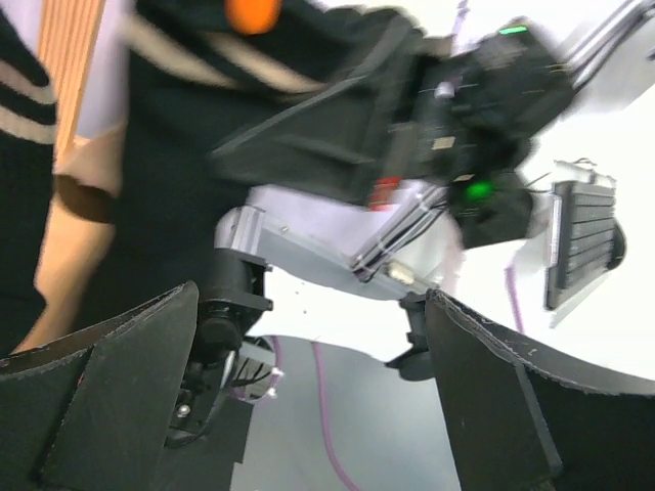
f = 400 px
**Give the depth of point (x=421, y=199) relative to the camera.**
approx. 655 mm

**Let me know how far beyond point (x=167, y=305) point (x=223, y=439) sits along the viewing direction.**
approx. 302 mm

**Please compare point (x=359, y=204) and point (x=69, y=119) and say which is nearer to the camera.**
point (x=359, y=204)

**depth from camera for point (x=474, y=411)**
approx. 99 mm

**Estimate the camera's range to point (x=480, y=292).**
approx. 408 mm

**If you measured straight from point (x=359, y=204) to point (x=69, y=119) with a ruler, what would you get?**
approx. 420 mm

